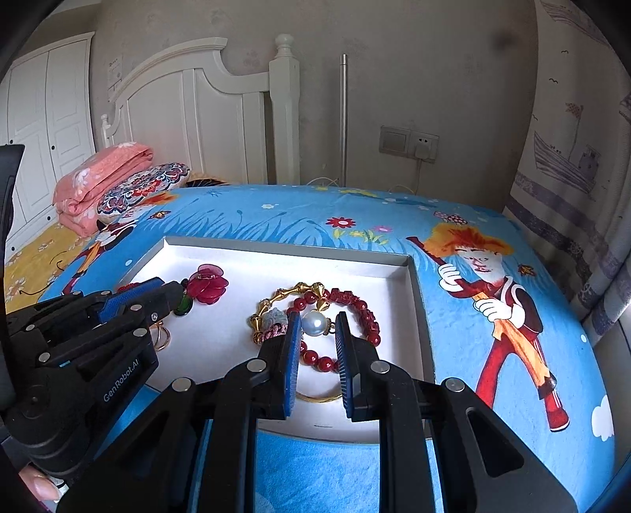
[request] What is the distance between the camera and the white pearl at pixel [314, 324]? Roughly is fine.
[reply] 12 cm
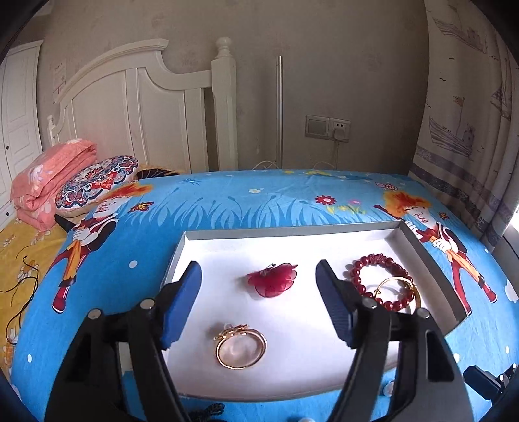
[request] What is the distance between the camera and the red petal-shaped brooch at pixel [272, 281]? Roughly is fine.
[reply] 18 cm
